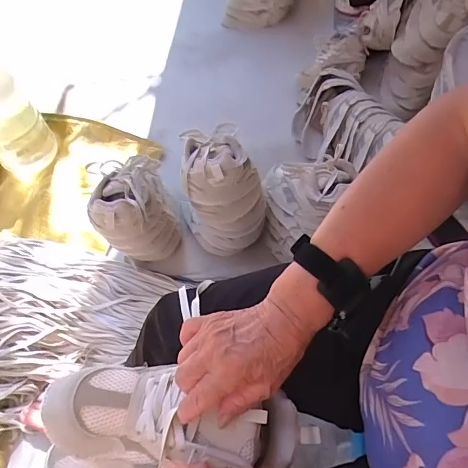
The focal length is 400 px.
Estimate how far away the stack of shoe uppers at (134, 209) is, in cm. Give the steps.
Endpoints: (136, 155), (136, 261)
True size ≈ 21.5 cm
Apparent size = 261 − 155 = 106 px
Distance from the camera = focal length × true size / apparent size = 400 × 21.5 / 106 = 81.1 cm
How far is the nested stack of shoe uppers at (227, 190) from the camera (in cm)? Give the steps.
Endpoints: (218, 125), (236, 253)
True size ≈ 25.6 cm
Apparent size = √((236 − 218)² + (253 − 125)²) = 129 px
Distance from the camera = focal length × true size / apparent size = 400 × 25.6 / 129 = 79.4 cm
